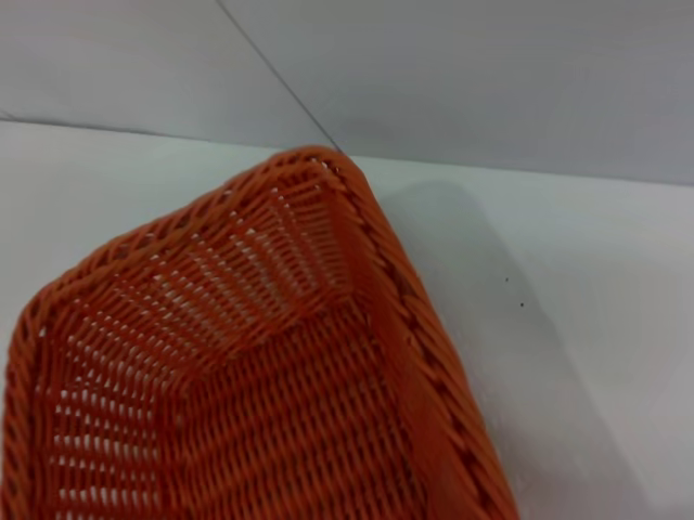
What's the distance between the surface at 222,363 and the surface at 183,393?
About 2.8 cm
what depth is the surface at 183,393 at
About 39.0 cm
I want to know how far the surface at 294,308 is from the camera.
About 38.1 cm
